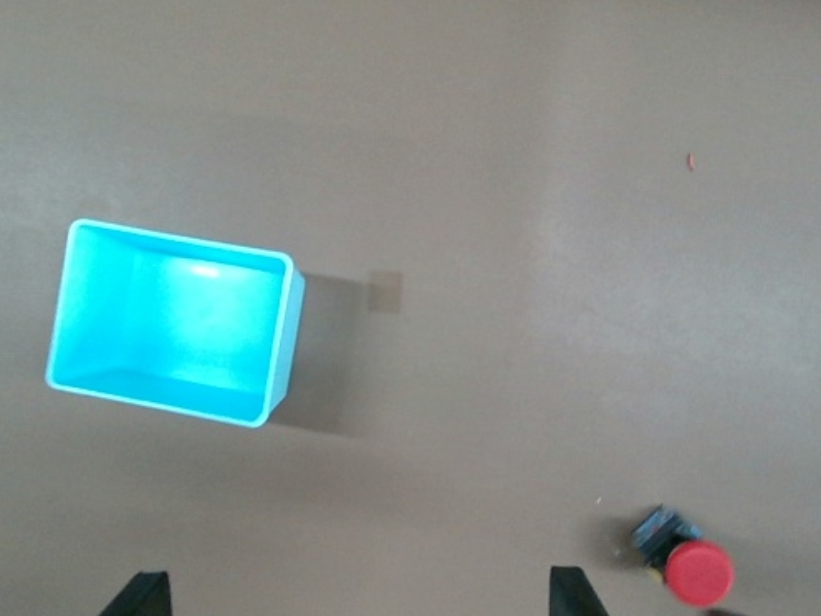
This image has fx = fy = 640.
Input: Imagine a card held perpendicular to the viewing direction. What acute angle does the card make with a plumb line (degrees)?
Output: 87 degrees
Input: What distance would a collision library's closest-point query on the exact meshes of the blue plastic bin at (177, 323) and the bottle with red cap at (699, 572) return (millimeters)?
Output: 254 mm
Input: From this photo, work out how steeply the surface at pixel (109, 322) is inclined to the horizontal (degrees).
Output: 83 degrees
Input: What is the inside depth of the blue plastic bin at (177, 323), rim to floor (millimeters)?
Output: 68 mm
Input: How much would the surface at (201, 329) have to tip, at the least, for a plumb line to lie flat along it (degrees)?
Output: 89 degrees
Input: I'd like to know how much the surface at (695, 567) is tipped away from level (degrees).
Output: 3 degrees
